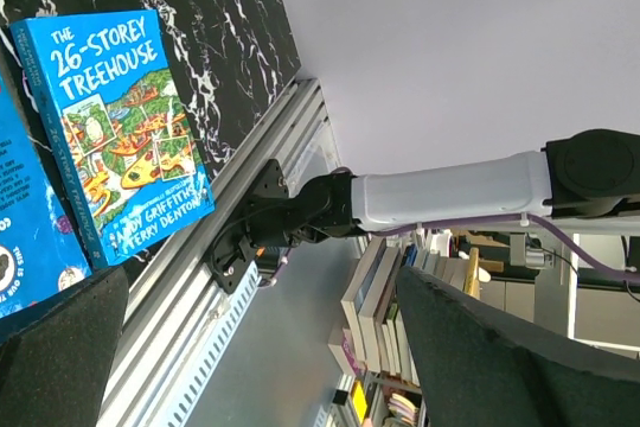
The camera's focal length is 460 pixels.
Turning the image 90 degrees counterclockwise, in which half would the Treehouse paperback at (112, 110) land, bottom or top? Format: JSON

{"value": "bottom"}

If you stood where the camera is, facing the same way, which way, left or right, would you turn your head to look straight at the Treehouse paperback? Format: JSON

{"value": "left"}

